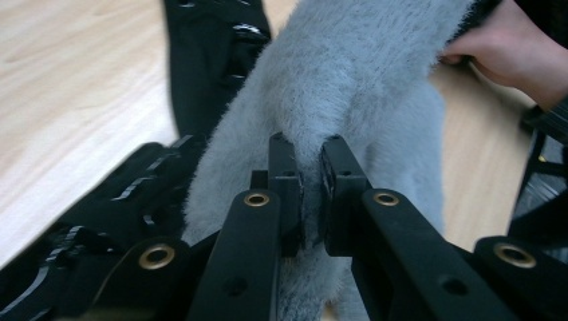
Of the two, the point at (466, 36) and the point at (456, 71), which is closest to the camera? the point at (466, 36)
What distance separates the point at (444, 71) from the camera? 13.2 inches
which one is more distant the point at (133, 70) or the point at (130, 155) the point at (133, 70)
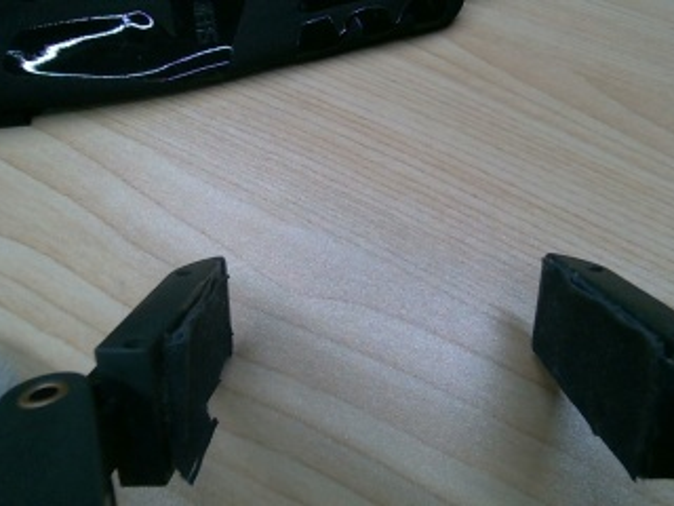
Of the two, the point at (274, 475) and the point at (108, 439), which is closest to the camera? the point at (108, 439)
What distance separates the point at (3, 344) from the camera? 4.2 inches
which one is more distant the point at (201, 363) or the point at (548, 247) the point at (548, 247)
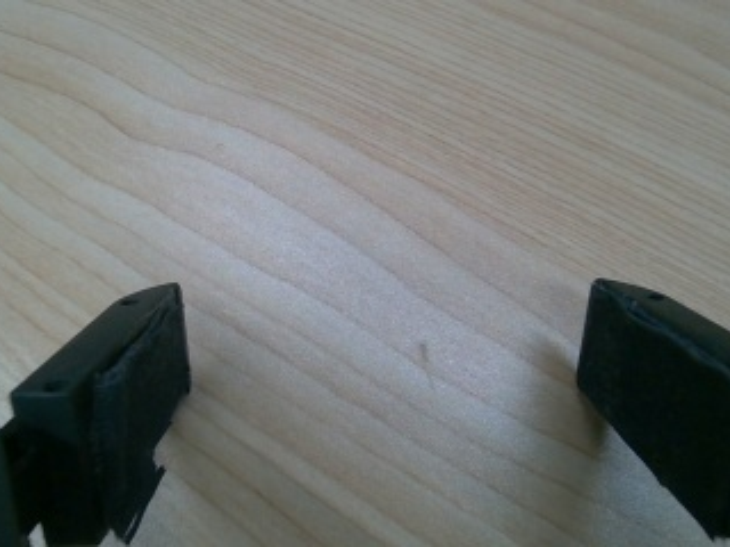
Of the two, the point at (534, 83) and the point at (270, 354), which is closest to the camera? the point at (270, 354)
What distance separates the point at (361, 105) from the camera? 5.5 inches
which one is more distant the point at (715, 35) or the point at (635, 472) the point at (715, 35)
